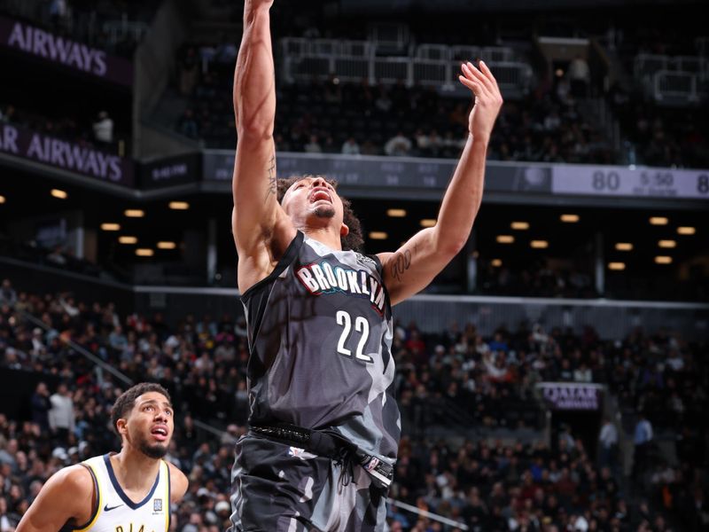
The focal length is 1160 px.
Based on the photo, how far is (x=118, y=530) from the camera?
6.63m

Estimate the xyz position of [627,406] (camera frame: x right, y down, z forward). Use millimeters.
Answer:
(6612, 3408, 28203)

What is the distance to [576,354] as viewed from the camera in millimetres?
29859

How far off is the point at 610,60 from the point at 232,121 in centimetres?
1423

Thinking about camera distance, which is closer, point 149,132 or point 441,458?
point 441,458

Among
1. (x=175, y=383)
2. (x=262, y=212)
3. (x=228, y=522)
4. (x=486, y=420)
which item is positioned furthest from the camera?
(x=486, y=420)

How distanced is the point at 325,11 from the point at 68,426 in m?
26.1

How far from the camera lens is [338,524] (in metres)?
4.44

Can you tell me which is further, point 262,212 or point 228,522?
point 228,522

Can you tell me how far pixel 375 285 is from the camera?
15.7ft

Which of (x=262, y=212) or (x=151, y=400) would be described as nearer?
(x=262, y=212)

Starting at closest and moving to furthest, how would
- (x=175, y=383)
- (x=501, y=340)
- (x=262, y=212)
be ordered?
1. (x=262, y=212)
2. (x=175, y=383)
3. (x=501, y=340)

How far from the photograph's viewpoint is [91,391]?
775 inches

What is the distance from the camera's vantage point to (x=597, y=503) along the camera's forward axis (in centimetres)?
2195

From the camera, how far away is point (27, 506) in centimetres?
1406

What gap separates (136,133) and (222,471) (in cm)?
1771

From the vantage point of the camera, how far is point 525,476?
22.2m

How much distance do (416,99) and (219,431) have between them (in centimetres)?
1691

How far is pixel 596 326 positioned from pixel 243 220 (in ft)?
102

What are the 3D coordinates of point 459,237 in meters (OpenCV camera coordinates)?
(0.42, -0.12, 4.68)

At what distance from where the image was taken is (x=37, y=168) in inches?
1180

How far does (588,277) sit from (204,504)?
72.9 ft

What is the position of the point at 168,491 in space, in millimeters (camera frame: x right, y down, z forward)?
(-1107, 1345, 6930)
